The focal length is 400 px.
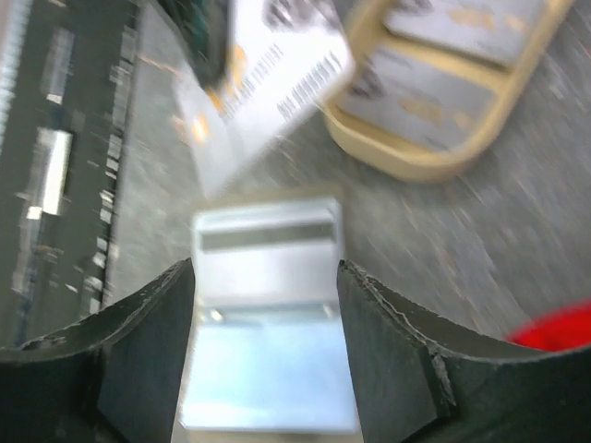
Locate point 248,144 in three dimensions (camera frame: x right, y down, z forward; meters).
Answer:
(-0.015, -0.024, 0.125)

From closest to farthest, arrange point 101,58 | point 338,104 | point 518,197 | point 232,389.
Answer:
point 232,389 → point 518,197 → point 338,104 → point 101,58

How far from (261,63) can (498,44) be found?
0.203 metres

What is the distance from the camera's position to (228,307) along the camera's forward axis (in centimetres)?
24.8

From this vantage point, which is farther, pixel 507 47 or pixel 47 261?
pixel 47 261

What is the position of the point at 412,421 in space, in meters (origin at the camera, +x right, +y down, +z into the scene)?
(0.021, 0.037, 0.074)

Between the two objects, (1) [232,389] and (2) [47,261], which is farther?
(2) [47,261]

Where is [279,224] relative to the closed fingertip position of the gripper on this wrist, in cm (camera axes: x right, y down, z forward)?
(0.1, -1.5, 10.0)

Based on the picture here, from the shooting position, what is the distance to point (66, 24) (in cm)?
33.6

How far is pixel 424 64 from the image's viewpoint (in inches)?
10.56

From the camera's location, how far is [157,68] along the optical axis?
313mm

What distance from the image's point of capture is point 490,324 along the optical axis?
0.762ft

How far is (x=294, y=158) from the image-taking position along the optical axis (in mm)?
276

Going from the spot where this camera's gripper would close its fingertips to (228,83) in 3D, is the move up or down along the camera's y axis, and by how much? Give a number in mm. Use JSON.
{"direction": "up", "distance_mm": 63}

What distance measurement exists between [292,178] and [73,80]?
0.692 feet

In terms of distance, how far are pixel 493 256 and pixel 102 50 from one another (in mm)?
334

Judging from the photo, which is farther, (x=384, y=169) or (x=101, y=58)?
(x=101, y=58)

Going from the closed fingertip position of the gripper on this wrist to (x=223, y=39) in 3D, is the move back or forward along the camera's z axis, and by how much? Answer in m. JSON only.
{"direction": "back", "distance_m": 0.023}

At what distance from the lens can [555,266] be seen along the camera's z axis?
0.234m

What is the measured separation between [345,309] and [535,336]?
134mm

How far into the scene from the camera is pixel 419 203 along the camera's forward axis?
255 mm

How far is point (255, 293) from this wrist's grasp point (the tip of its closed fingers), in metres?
0.098

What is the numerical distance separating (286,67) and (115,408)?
0.090 m

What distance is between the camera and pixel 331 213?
24.6 centimetres

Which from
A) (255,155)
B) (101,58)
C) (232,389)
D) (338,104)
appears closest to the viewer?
(255,155)

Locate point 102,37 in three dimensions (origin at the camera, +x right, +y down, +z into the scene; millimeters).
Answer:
(-165, -157, 329)

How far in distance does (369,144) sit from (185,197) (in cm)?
13.6
